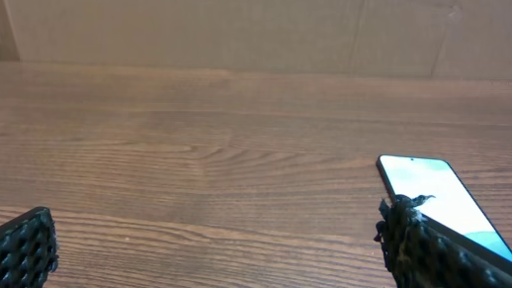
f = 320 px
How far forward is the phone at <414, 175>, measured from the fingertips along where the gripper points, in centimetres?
20 centimetres
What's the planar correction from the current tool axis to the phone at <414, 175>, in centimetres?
right by 22 centimetres; down by 14 centimetres
